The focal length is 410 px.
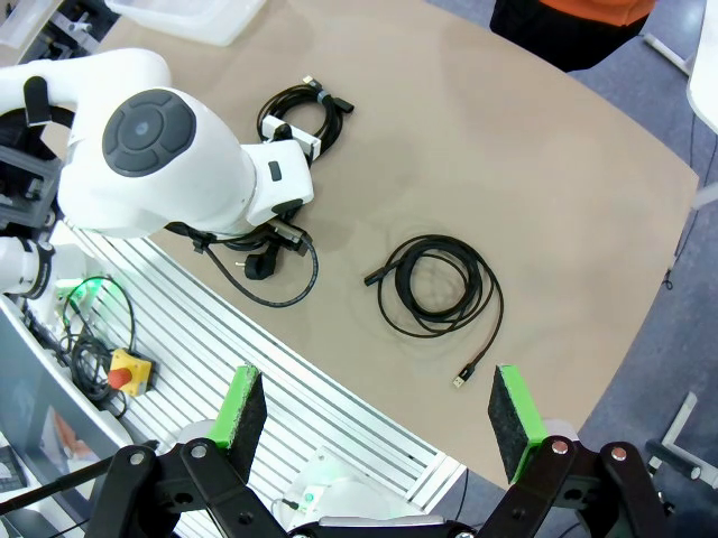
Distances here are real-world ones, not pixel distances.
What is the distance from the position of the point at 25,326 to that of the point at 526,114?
116.8cm

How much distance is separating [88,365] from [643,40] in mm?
2424

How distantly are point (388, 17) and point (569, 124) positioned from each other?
0.34 meters

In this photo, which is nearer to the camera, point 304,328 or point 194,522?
point 304,328

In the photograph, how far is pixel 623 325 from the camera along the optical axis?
50.6cm

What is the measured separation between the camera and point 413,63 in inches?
22.81

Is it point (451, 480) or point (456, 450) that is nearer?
point (456, 450)

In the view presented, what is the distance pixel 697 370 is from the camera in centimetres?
124.4

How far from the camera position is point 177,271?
76.3 centimetres

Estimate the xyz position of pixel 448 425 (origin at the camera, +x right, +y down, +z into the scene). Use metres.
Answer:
(0.120, 0.207, 0.531)

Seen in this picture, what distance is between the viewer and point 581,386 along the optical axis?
1.669ft

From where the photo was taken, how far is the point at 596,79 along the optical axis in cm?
137.3

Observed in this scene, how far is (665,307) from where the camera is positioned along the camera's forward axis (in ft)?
4.24

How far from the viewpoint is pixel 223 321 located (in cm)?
74.1

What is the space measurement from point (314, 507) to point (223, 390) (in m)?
0.28

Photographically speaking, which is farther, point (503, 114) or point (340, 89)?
point (340, 89)

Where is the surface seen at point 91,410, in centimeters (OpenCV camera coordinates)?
(-58.0, 29.0, 71.0)

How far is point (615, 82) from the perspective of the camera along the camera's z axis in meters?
1.36

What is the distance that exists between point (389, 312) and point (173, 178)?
0.36 m

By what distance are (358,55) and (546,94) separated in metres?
0.31

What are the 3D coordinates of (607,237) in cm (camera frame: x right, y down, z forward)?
(35.9, -5.7, 51.9)

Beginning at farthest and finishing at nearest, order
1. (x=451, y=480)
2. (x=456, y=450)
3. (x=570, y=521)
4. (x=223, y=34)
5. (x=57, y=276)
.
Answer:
1. (x=570, y=521)
2. (x=57, y=276)
3. (x=451, y=480)
4. (x=223, y=34)
5. (x=456, y=450)

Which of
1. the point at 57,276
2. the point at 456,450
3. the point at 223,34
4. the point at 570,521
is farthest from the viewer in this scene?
the point at 570,521
